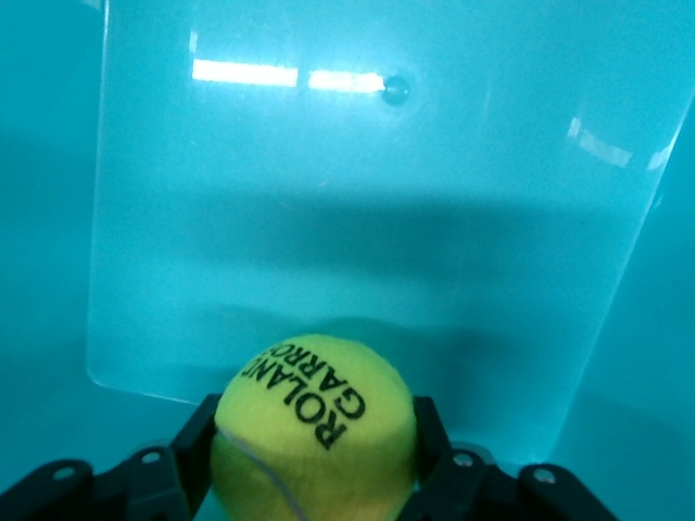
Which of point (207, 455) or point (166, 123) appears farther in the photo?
point (166, 123)

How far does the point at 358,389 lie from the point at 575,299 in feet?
0.336

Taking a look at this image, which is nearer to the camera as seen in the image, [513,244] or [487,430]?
[513,244]

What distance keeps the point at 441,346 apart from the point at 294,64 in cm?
12.6

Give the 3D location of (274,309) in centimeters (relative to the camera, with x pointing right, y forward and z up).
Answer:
(-3.2, 17.5, -2.0)

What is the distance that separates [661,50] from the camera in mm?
147

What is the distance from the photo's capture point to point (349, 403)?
12.4cm

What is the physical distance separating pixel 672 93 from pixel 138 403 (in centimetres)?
24.6

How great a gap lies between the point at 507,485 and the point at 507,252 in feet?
0.292

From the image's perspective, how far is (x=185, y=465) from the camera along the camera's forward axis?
0.385ft

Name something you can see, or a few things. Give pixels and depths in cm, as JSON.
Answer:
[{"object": "ball", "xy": [316, 429], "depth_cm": 11.8}]

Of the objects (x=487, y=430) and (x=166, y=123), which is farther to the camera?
(x=487, y=430)

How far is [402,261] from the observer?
0.555 ft

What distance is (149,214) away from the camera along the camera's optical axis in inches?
6.52

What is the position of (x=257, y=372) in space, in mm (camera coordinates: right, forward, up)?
(-30, 134, -35)

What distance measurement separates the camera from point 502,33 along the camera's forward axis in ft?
0.484

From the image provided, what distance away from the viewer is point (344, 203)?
0.537 feet

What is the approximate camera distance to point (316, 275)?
0.562 feet
